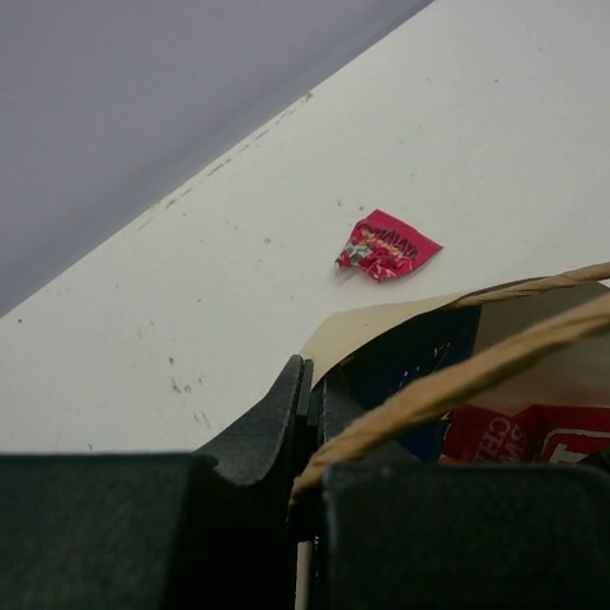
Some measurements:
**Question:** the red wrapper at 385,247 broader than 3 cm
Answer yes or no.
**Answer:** Yes

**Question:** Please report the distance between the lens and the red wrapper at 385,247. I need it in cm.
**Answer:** About 49.4 cm

